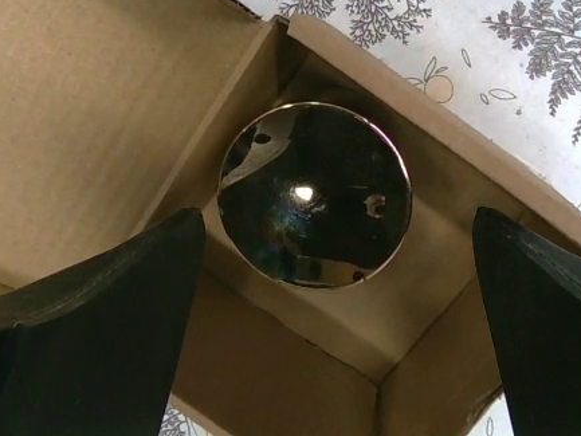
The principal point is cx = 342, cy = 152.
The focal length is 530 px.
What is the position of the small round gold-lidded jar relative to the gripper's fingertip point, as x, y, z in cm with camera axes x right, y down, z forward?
(-0.7, -0.8, -0.4)

